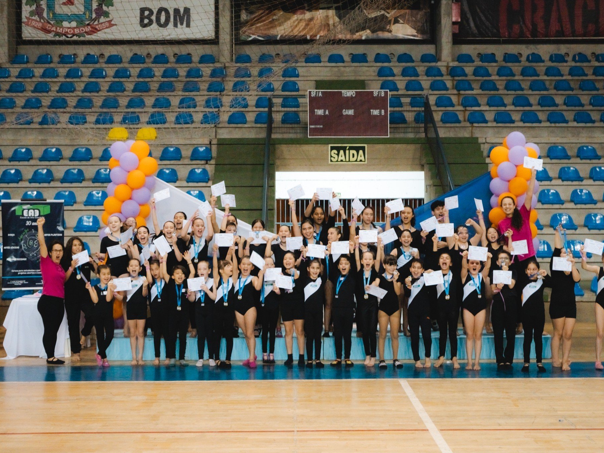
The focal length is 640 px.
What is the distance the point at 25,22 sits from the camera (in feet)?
54.6

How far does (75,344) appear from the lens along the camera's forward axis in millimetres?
8191

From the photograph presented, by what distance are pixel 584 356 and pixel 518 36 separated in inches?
461

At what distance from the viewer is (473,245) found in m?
8.02

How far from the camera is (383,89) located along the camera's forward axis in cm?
1504

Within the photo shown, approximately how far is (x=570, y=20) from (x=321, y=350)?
13.6 m

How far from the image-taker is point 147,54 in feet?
56.3

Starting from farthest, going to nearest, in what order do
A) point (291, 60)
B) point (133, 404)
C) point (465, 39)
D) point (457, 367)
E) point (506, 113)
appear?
1. point (465, 39)
2. point (506, 113)
3. point (291, 60)
4. point (457, 367)
5. point (133, 404)

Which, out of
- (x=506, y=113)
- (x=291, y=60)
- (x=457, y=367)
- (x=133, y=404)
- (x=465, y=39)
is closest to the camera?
(x=133, y=404)

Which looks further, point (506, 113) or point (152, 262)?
point (506, 113)

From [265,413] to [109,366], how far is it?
2863 millimetres

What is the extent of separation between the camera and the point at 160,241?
7672mm

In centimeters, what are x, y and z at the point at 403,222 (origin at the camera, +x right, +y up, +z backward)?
(127, 5, -809)

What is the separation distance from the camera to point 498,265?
756 cm

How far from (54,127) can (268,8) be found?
21.8ft

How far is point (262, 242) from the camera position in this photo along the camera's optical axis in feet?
26.4

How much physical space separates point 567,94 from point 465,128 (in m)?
3.08

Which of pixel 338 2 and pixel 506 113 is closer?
pixel 506 113

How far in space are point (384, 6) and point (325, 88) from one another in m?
2.81

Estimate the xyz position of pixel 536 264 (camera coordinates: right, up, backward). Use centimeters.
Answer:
(269, -44, -736)

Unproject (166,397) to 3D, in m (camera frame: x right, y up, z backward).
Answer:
(-1.30, -1.64, -6.22)

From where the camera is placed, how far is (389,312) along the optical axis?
7.52 meters

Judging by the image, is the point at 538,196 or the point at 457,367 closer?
the point at 457,367
